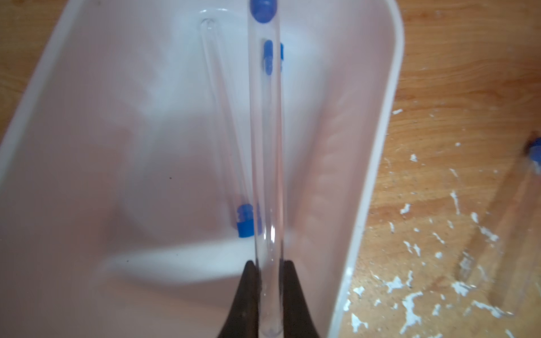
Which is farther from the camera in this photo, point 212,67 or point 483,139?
point 483,139

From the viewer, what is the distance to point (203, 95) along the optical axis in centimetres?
14.7

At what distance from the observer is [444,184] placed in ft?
0.579

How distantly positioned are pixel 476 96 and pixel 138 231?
1.065 ft

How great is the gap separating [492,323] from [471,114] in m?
0.183

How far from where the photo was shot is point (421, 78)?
0.180 meters

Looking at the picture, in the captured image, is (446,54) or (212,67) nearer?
(212,67)

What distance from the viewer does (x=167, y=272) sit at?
0.468 ft

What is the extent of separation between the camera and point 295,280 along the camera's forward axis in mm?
80

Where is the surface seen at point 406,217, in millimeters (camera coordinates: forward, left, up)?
(171, -123, -41)

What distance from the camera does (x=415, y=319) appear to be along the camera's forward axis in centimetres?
16.7

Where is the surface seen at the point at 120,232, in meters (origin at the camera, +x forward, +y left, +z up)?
(0.138, 0.106, -0.042)

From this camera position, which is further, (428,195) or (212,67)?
(428,195)

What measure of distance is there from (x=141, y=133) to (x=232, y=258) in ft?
0.363

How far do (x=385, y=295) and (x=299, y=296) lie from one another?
14.0 cm

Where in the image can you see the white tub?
(351, 147)

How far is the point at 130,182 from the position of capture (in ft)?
0.460

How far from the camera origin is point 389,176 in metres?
0.171
